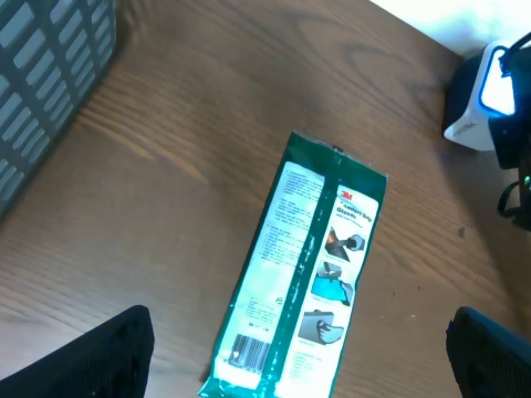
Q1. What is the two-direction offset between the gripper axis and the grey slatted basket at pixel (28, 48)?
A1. Go 158 mm to the left and 60 mm up.

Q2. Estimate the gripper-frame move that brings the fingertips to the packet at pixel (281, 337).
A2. The fingertips will meet the packet at pixel (281, 337) after a gripper-frame move of 16 mm to the left, 221 mm down and 201 mm forward.

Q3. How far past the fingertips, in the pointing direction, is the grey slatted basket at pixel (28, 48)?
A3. Still 155 mm.

